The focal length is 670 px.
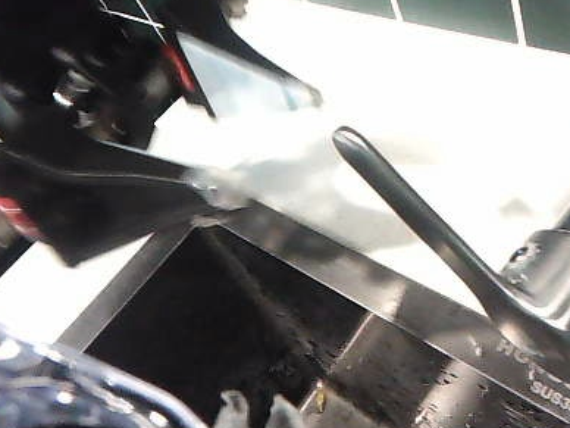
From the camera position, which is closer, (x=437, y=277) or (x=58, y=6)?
(x=58, y=6)

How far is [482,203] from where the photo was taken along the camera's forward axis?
35.1 cm

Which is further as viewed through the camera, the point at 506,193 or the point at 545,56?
the point at 506,193

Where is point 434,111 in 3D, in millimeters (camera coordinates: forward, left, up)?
(403, -92, 63)

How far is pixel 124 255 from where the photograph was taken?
0.433 metres

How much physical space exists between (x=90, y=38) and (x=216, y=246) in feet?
0.597

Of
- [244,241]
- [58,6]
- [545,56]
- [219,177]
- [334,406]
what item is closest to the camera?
[219,177]

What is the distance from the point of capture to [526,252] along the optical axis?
0.726 feet

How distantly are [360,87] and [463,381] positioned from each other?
0.210 metres

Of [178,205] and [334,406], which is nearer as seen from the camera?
[178,205]

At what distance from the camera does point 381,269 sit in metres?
0.347

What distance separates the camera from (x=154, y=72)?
289 millimetres

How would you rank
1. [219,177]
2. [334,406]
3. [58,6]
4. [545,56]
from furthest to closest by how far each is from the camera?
[334,406], [545,56], [58,6], [219,177]

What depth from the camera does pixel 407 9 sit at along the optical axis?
369mm

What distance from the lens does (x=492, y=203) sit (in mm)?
348

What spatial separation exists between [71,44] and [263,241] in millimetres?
167

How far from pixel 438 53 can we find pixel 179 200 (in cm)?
20.3

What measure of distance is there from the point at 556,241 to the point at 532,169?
14.3 centimetres

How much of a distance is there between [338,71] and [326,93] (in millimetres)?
19

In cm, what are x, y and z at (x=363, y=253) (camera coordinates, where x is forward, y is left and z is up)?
(36.2, -4.3, -2.1)

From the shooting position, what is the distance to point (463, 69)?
0.362 m

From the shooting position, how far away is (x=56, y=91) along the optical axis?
265mm

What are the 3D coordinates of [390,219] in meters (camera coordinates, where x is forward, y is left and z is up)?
(0.370, -0.059, -0.003)
